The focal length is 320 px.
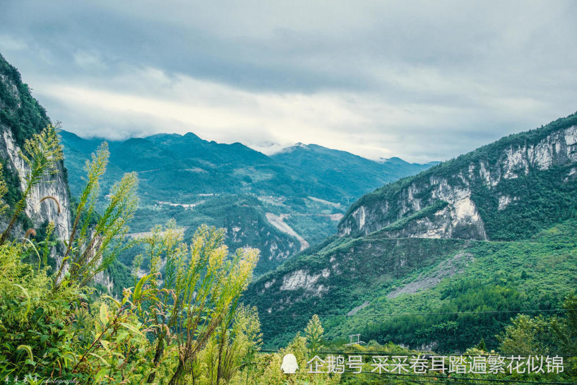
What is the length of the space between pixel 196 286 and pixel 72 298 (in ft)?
10.5

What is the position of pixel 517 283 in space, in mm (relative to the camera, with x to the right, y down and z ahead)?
(36984, 14607, 51156)

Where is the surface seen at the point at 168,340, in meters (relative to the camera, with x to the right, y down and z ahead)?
(-1.64, 2.02, 4.31)

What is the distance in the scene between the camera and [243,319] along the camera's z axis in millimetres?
8828

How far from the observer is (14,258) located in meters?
2.48

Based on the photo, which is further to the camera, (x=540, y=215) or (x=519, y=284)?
(x=540, y=215)

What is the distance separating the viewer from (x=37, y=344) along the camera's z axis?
2275 millimetres

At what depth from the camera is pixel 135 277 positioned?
5.16 m

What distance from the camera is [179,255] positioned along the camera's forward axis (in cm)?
504

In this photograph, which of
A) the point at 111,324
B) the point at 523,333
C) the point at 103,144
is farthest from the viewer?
the point at 523,333

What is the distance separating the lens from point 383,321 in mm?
56375

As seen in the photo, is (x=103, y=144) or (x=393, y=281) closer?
(x=103, y=144)

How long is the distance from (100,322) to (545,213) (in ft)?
324

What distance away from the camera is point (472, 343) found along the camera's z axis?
43406mm

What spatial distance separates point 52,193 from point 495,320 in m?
77.6

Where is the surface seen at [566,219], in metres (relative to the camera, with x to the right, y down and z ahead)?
(61.57, 6.01, 70.31)

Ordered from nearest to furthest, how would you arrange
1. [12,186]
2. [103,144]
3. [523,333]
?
1. [103,144]
2. [523,333]
3. [12,186]

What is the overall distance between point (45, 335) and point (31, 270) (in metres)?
0.68

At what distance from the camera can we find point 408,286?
72.8 metres

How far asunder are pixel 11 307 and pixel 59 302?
0.34 metres

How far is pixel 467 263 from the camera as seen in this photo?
6906 cm

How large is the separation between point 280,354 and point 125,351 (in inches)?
496

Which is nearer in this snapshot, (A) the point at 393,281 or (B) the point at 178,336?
(B) the point at 178,336
